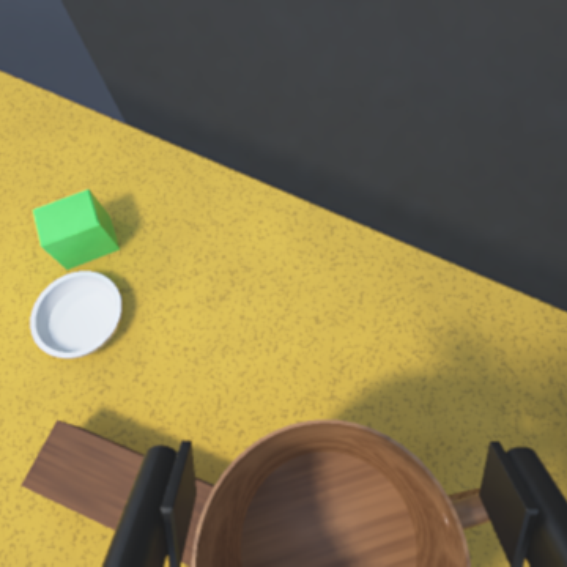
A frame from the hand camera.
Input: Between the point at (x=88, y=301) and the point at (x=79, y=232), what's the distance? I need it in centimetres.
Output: 4.4 cm
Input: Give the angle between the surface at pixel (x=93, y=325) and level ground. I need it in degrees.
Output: 0 degrees
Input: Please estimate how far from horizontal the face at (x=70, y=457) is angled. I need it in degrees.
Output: 0 degrees
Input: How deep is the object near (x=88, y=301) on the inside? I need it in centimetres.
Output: 0.9 cm
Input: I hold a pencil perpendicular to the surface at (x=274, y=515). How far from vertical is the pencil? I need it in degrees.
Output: 0 degrees
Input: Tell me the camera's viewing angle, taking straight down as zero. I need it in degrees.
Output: 25 degrees
